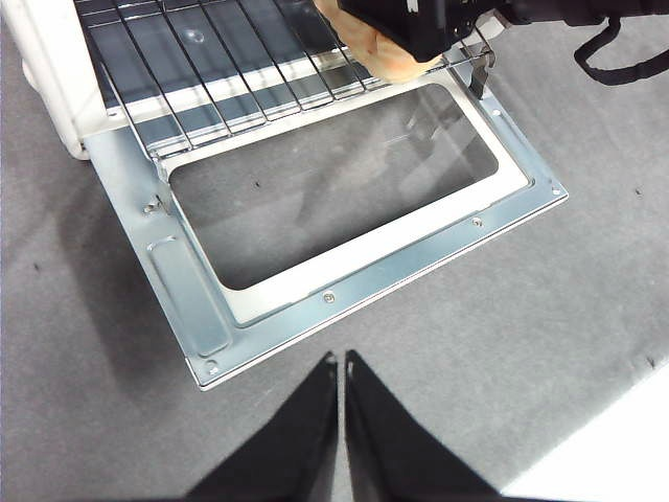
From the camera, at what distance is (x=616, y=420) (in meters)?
0.34

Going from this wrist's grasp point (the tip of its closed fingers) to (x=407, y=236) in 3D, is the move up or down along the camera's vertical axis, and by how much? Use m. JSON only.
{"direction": "up", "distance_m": 0.037}

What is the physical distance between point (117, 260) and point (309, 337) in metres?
0.13

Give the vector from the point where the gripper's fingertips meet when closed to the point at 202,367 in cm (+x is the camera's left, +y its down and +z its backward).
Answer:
(7.1, 3.2, -11.1)

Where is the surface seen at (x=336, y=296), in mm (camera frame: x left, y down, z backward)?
(4, 27, -281)

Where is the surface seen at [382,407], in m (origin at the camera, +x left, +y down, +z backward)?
(-0.007, 0.029, -0.088)

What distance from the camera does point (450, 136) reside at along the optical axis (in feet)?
1.34

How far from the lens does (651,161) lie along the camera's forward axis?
464 millimetres

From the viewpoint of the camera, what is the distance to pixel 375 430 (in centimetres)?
8.1

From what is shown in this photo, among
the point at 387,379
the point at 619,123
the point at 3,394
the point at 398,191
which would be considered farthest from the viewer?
the point at 619,123

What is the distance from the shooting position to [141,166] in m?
0.28

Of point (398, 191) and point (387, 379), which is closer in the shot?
point (387, 379)

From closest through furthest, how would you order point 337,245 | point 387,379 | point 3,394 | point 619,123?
point 3,394 → point 387,379 → point 337,245 → point 619,123

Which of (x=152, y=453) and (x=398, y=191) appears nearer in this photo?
(x=152, y=453)

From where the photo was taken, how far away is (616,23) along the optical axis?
0.27m

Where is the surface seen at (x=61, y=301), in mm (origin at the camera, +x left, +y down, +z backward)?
(165, 29, -280)

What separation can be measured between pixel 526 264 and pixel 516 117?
14.7 centimetres

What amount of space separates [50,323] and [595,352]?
0.37 meters

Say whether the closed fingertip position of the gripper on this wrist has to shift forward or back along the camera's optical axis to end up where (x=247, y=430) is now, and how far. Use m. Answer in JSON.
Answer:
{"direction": "forward", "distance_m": 0.147}

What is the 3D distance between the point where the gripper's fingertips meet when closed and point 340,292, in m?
0.15

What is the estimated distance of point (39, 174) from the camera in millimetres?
306

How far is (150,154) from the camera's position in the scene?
0.28 metres

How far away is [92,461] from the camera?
0.25m

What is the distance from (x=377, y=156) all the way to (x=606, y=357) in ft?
0.77

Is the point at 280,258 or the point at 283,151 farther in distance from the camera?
the point at 283,151

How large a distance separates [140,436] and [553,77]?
0.47 metres

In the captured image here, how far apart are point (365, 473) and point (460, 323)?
0.899ft
